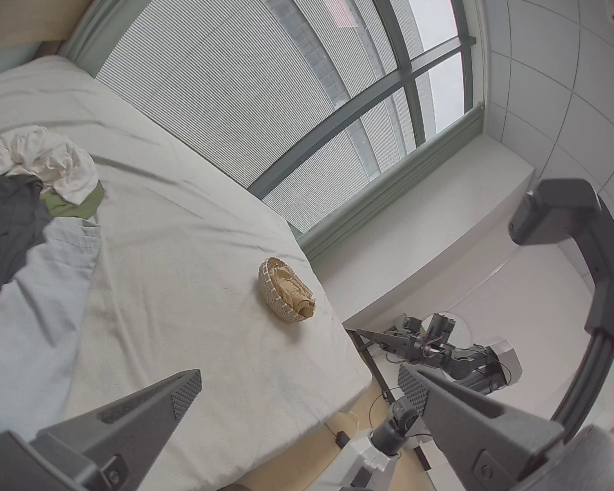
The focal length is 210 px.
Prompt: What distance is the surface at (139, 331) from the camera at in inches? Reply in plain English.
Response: I'd estimate 11.8 in.

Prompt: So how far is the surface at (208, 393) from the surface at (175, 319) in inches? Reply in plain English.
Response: 6.7 in or so.

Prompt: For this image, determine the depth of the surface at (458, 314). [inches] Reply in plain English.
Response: Roughly 86.2 in from the viewpoint.

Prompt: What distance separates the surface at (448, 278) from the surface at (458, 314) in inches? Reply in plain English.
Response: That's roughly 18.0 in.

